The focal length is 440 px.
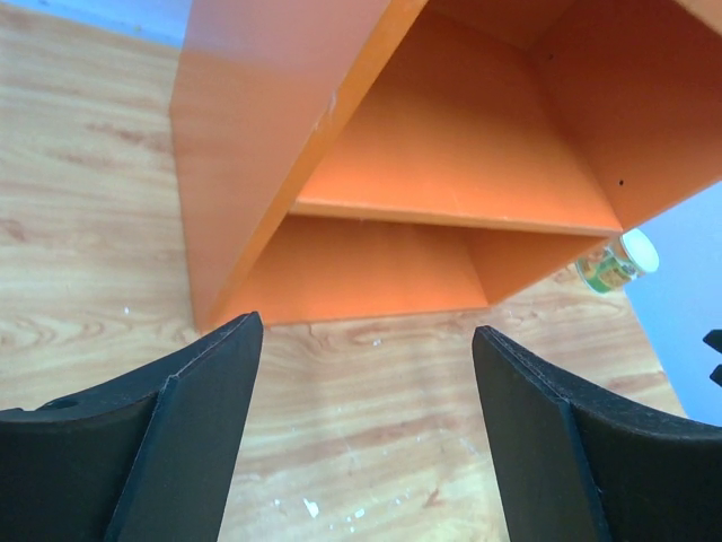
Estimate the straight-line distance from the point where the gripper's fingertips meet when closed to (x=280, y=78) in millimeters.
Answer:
130

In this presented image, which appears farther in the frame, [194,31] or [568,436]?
[194,31]

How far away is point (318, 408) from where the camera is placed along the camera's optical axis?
1.231ft

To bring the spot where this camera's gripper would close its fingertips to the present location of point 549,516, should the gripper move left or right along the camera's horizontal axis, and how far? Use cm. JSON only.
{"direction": "right", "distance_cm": 3.6}

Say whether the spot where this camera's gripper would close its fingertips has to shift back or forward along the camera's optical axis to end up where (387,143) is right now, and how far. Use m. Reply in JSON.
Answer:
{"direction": "forward", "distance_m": 0.124}

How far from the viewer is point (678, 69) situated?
354mm

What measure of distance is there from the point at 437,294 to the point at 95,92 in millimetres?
392

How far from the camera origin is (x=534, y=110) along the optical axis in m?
0.41

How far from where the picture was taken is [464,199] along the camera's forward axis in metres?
0.29

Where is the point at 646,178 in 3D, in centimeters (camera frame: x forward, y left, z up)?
(37.9, -24.2, 8.3)

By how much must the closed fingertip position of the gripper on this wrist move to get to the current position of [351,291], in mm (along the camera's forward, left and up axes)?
(286, 15, 2)

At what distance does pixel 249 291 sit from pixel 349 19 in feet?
0.87

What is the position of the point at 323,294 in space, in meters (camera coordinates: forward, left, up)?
(0.417, 0.042, -0.018)

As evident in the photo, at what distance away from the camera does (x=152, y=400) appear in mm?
79

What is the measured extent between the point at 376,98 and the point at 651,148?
0.25 meters

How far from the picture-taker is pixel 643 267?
632 millimetres

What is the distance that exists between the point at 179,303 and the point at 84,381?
87mm

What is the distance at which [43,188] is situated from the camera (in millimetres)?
342

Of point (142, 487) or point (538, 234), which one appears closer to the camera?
point (142, 487)

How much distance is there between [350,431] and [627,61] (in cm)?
40.7

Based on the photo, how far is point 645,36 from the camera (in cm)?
37.3

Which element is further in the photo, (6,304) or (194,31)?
(194,31)

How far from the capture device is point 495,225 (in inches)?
12.13

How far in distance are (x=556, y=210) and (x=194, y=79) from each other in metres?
0.30

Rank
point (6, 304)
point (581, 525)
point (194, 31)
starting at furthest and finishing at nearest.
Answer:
point (194, 31), point (6, 304), point (581, 525)

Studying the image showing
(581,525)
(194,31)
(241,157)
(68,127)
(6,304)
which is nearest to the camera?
(581,525)

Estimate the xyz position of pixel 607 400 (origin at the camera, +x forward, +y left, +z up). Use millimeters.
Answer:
(85, -46, -24)
